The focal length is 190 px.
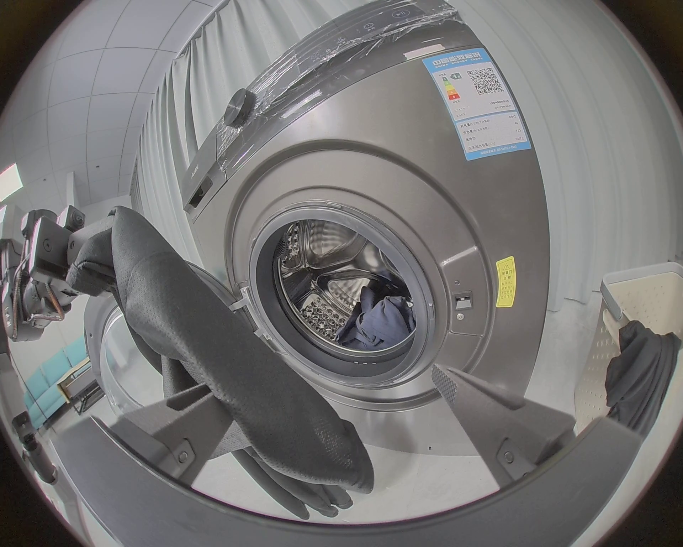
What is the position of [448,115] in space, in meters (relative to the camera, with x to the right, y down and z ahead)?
(0.094, -0.138, 0.118)

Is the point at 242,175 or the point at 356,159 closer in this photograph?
the point at 356,159

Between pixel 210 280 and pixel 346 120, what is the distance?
362mm

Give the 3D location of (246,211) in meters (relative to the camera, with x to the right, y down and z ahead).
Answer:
(-0.160, -0.102, 0.278)

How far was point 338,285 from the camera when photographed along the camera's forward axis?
631 mm

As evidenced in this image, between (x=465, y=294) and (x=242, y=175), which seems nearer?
(x=465, y=294)

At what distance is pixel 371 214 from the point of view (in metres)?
0.196

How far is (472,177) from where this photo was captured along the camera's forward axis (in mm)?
133

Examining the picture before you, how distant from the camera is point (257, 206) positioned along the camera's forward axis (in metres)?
0.265

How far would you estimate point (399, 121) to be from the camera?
139 millimetres

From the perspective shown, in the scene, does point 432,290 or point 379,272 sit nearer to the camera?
point 432,290

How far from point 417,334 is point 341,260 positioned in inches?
15.23

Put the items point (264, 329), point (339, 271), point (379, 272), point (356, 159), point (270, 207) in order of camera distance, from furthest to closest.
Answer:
1. point (339, 271)
2. point (379, 272)
3. point (264, 329)
4. point (270, 207)
5. point (356, 159)

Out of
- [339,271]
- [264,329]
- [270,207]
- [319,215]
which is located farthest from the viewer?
[339,271]

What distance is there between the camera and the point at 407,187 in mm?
167

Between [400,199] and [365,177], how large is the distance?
4.3 centimetres

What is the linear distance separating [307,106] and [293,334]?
400mm

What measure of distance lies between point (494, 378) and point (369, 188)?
294mm

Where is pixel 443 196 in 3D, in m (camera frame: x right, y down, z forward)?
(0.094, -0.071, 0.153)

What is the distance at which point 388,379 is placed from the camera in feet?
0.883

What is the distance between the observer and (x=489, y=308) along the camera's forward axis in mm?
166

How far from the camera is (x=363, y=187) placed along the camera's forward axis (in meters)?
0.188

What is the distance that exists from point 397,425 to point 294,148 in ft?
1.678
